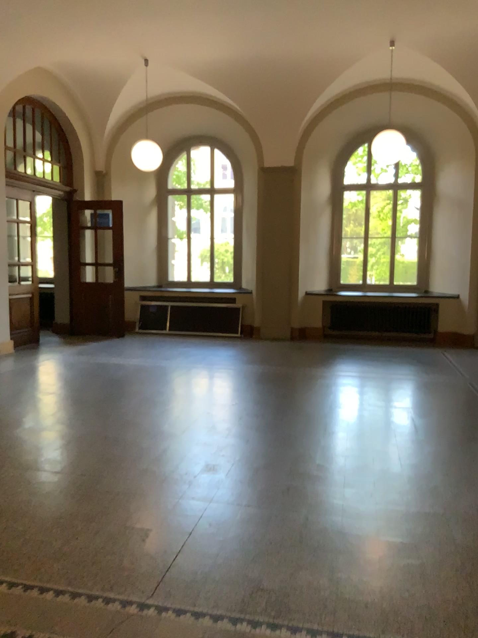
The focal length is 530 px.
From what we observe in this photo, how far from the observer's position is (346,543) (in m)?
2.83

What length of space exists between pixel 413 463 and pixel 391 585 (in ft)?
5.29

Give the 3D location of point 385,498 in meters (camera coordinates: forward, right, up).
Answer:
(3.39, 0.94, -1.18)

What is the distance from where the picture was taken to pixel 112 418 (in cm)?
499

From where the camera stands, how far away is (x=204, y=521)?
3.06 m

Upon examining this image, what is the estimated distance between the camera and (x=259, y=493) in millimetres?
3430

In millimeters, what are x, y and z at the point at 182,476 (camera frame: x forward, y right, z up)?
(3699, -389, -1134)

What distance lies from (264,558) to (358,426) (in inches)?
94.2

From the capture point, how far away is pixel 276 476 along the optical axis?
12.2 feet

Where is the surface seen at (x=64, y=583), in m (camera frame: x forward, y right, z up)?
(2.46, -0.80, -1.25)

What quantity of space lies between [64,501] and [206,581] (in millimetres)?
1234

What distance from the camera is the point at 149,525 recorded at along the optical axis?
2.99 meters

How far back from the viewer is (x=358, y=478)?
3688 mm

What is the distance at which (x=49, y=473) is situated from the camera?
370 centimetres

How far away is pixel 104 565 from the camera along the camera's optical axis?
8.52 feet
